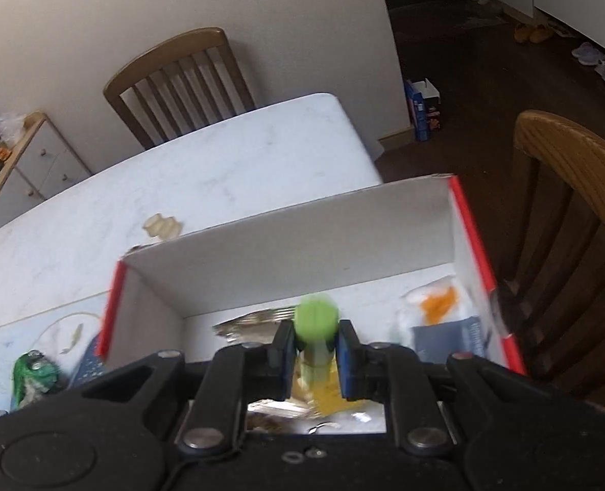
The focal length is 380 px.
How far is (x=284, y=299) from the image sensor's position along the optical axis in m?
0.355

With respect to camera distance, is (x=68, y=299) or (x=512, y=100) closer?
(x=68, y=299)

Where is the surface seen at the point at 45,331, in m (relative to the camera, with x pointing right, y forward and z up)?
(-0.373, 0.450, -0.125)

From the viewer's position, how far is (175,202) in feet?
1.673

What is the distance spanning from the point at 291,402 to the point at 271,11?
1.165 m

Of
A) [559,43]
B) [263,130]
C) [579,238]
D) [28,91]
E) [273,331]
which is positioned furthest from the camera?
[559,43]

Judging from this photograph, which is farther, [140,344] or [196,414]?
[140,344]

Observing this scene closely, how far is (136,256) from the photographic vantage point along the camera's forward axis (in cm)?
30.3

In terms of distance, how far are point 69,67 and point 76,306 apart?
1.044 meters

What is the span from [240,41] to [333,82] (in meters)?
0.368

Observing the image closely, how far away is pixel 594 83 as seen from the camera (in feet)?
4.601

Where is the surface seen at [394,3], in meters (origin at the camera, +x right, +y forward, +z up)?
(0.656, 2.305, 1.762)

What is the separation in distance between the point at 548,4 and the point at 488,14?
1.787 ft

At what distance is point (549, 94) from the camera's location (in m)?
1.459

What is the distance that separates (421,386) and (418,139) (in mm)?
1576

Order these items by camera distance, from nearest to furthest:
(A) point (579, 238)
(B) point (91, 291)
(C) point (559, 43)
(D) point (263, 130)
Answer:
1. (A) point (579, 238)
2. (B) point (91, 291)
3. (D) point (263, 130)
4. (C) point (559, 43)

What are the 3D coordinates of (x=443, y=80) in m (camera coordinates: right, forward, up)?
(0.721, 1.735, 0.854)

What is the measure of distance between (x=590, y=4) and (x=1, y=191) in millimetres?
2597

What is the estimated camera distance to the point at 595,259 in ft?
2.993

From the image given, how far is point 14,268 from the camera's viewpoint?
1.939 ft

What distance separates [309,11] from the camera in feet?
3.476

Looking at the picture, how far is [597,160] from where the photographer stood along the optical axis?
11.93 inches

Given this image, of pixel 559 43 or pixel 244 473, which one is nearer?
pixel 244 473
